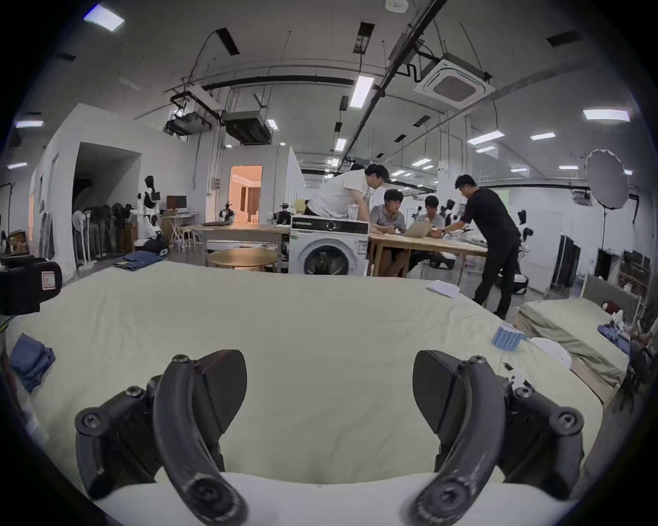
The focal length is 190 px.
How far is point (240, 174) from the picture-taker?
18.725ft

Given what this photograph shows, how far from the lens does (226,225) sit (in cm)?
154.3

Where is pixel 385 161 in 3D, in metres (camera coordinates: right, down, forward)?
(2.626, -4.706, 7.977)

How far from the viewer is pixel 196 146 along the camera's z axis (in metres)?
4.332

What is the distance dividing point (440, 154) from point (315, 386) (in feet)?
24.886

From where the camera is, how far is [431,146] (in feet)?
18.834

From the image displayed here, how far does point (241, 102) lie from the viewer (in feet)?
15.242

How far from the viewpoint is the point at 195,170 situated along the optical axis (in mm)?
4582

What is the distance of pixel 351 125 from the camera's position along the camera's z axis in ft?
22.474

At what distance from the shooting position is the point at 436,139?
17.483 feet

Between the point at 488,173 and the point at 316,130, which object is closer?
the point at 488,173

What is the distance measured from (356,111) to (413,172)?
11.194 ft

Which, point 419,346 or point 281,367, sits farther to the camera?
point 419,346

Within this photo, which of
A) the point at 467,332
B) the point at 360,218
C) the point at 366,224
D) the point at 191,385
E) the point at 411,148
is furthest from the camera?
the point at 411,148

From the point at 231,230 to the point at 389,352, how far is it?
1.413 meters

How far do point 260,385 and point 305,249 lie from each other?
1.157 meters

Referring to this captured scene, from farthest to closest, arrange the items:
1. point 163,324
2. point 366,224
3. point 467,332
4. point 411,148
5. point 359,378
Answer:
1. point 411,148
2. point 366,224
3. point 467,332
4. point 163,324
5. point 359,378

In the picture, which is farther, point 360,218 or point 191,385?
point 360,218

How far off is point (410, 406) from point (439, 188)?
282.15 inches

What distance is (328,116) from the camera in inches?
249.46

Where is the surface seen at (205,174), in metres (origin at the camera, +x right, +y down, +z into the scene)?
(-3.698, -2.654, 4.669)

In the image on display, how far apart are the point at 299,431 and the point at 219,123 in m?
6.582

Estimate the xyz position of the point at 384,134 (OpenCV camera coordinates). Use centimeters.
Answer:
(251.1, -580.1, 730.3)
